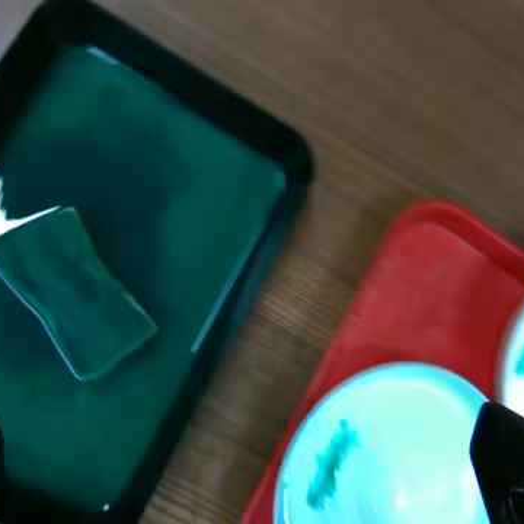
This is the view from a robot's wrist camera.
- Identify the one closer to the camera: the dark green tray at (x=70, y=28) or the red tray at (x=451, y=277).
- The closer one is the dark green tray.
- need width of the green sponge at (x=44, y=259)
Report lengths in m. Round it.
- Something like 0.05 metres.
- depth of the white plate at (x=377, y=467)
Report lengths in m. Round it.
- It's about 0.32 metres away.
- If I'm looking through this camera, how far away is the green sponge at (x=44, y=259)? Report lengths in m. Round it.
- Somewhere near 0.28 metres.
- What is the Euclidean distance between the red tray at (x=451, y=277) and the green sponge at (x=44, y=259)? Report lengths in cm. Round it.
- Just about 28 centimetres.
